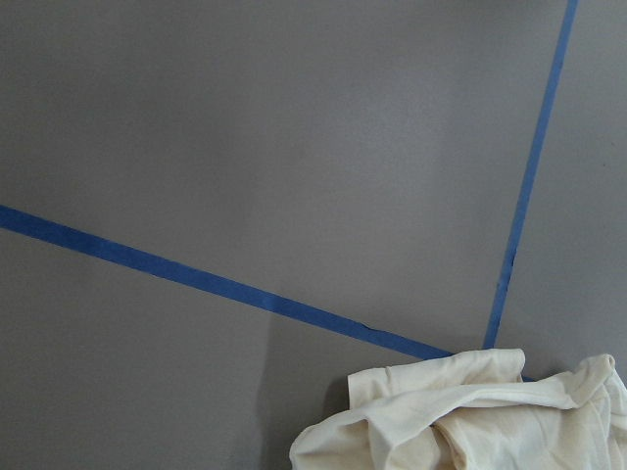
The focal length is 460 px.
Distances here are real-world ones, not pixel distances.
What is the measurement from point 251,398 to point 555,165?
279 mm

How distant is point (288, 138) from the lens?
266 mm

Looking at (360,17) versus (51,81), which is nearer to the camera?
(51,81)

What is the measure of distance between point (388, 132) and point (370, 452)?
193mm

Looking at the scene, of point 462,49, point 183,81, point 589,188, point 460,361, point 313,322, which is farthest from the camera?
point 589,188

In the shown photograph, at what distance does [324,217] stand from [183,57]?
118mm

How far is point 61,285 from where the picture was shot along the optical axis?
8.66 inches

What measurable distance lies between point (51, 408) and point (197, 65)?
189 mm

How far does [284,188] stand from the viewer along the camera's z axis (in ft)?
0.866

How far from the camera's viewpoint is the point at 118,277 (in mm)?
230

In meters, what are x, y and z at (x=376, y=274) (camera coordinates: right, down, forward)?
(0.039, 0.023, 0.285)

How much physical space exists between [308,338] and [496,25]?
0.256 metres

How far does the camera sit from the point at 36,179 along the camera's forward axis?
0.713 feet

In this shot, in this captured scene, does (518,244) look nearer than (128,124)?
No

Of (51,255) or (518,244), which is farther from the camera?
(518,244)

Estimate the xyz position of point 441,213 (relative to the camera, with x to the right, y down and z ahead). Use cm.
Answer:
(8.5, -1.6, 30.5)

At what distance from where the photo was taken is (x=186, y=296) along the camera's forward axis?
9.53 inches

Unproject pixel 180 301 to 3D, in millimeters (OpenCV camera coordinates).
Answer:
(-70, 34, 241)

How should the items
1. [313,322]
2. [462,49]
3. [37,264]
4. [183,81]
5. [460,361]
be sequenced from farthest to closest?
1. [462,49]
2. [460,361]
3. [313,322]
4. [183,81]
5. [37,264]

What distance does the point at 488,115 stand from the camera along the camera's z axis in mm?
322

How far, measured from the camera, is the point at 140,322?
0.764 feet

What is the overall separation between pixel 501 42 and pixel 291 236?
8.37 inches

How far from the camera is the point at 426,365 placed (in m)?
0.281
